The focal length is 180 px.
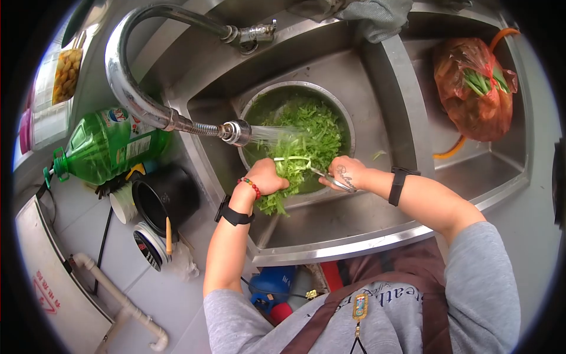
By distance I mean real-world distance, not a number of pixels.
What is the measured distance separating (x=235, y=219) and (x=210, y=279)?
0.432ft

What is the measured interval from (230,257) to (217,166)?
0.369 metres

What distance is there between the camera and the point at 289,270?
1.310 m

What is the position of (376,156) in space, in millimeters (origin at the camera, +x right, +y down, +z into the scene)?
(313, -101, 598)

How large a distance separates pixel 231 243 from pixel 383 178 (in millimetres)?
314

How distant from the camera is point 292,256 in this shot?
0.551m

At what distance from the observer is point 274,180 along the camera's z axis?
38.4cm

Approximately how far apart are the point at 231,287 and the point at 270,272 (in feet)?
3.303

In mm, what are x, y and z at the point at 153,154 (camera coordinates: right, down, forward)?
(-462, -99, 480)

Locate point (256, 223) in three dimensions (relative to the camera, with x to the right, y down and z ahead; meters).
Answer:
(-0.121, 0.140, 0.633)

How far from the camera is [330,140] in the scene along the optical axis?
0.552m

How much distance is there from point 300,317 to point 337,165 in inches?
12.16

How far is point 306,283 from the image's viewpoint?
1.534m

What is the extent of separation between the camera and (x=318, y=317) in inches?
8.92

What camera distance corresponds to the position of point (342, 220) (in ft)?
1.871

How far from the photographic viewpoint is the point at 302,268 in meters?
1.595

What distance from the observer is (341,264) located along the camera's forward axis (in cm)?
60.3

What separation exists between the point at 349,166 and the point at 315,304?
0.938 ft
